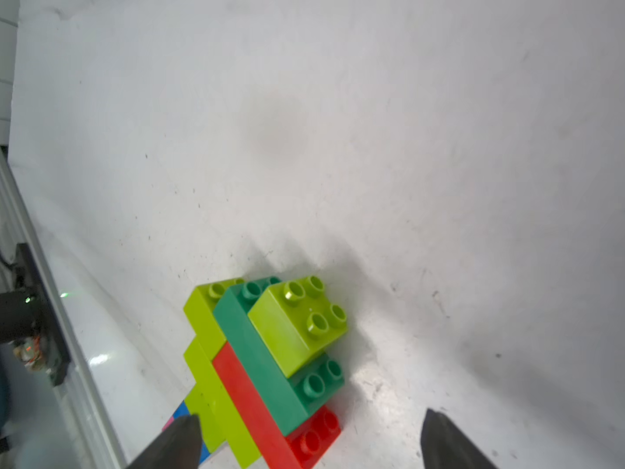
Operator: How wide should I open the fingers to get around the green block at pixel (x=295, y=318)? [inches] Format: JSON
Robot: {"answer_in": 1.3}
Operator: Between the green block at pixel (x=295, y=318) and the lime brick at pixel (x=216, y=396), how far is it? [inches] Format: JSON
Robot: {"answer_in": 2.6}
Operator: distance from camera to the lime brick at pixel (x=216, y=396)? [inches] Format: JSON
Robot: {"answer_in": 5.9}
